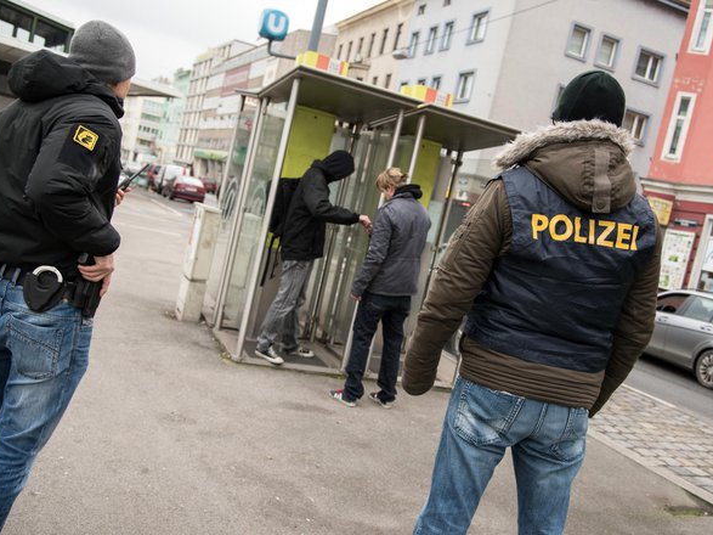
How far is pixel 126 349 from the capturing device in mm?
5849

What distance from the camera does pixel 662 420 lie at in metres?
7.86

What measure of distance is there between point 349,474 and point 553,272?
8.14ft

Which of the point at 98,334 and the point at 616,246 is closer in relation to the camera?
the point at 616,246

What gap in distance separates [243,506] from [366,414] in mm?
2142

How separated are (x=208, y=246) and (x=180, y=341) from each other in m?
1.39

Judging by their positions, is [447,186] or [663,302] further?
[663,302]

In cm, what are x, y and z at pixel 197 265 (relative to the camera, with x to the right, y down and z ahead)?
(-173, -2, 737)

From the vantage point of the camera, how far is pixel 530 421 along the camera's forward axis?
88.1 inches

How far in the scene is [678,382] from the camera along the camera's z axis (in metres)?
11.4

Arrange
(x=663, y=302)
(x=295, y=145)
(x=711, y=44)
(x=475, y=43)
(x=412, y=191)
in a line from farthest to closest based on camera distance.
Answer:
(x=475, y=43)
(x=711, y=44)
(x=663, y=302)
(x=295, y=145)
(x=412, y=191)

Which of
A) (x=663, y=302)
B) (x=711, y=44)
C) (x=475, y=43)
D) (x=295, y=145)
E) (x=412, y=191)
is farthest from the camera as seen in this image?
(x=475, y=43)

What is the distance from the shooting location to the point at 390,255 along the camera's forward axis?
18.3 feet

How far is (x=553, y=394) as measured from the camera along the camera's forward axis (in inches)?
88.0

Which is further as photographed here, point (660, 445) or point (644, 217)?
point (660, 445)

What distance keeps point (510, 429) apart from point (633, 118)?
38.8 m

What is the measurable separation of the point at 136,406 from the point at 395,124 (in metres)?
3.89

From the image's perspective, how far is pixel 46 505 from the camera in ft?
10.3

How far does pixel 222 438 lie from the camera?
436cm

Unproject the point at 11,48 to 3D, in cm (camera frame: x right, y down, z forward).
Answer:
(-1190, -756, 2327)

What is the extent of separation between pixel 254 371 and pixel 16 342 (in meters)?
3.83

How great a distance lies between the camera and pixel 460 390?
2.35 m

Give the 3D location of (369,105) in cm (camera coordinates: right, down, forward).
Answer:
(13, -157, 657)
